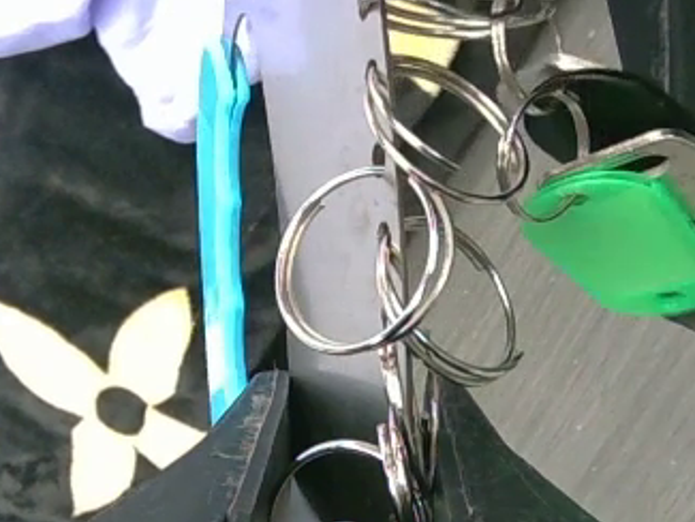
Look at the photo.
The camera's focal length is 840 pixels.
**Question:** What's the depth of the spot at pixel 385,16 in this frame, in meters?
**Answer:** The camera is 0.120 m from the spot at pixel 385,16.

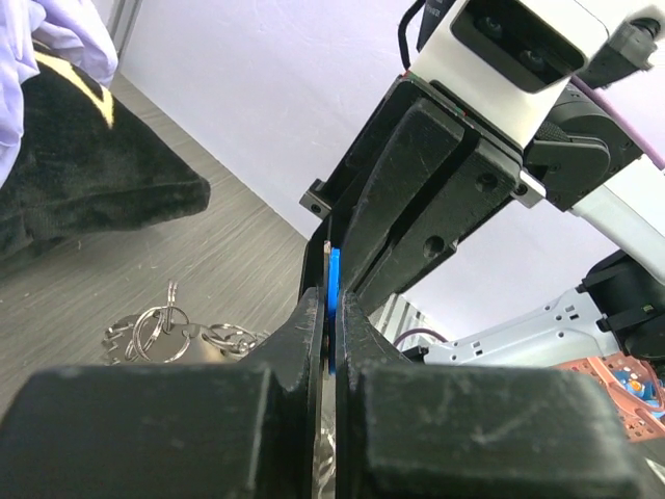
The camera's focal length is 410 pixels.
**Question:** What's the depth of the spot at pixel 539,18 in this frame, in meters?
**Answer:** The camera is 0.123 m from the spot at pixel 539,18.

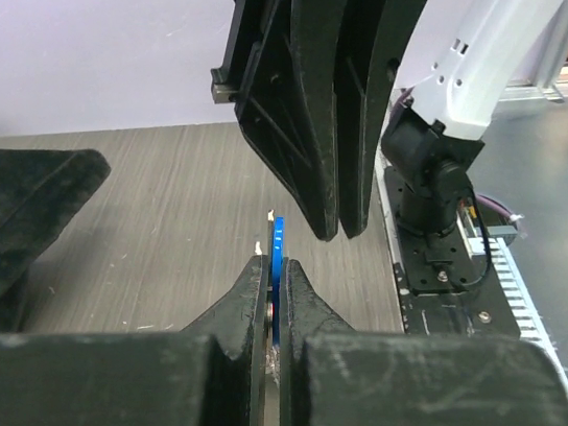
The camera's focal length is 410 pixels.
**Question:** What's the depth of the spot at pixel 117,357 in this frame, in meters?
**Answer:** The camera is 0.033 m from the spot at pixel 117,357.

